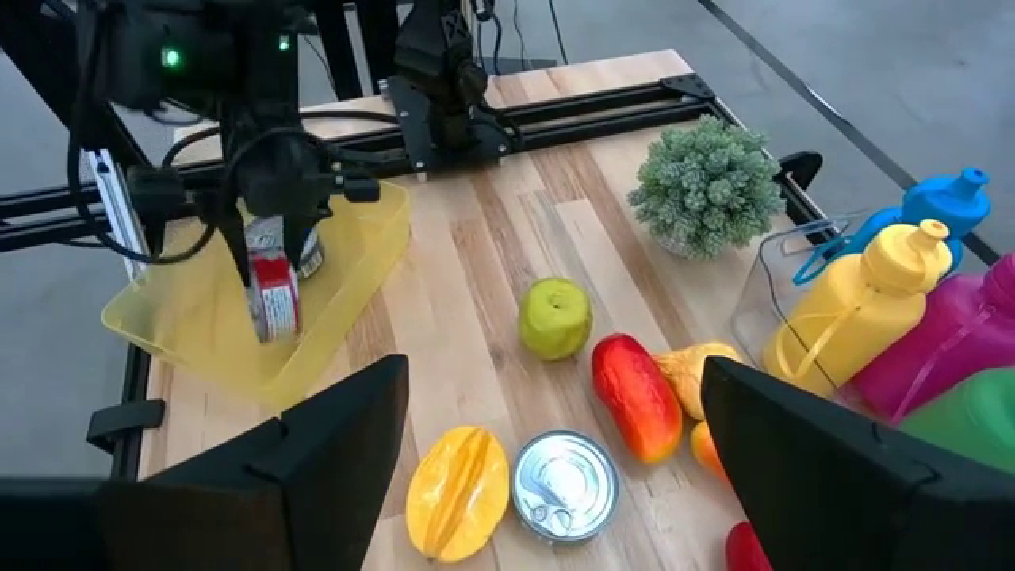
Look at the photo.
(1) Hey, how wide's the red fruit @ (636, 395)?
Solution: The real width of the red fruit @ (636, 395) is roughly 52 mm.
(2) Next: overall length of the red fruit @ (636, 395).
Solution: Judging from the image, the red fruit @ (636, 395) is about 109 mm long.
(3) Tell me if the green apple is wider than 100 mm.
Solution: No
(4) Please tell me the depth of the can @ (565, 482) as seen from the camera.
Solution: The depth of the can @ (565, 482) is 405 mm.
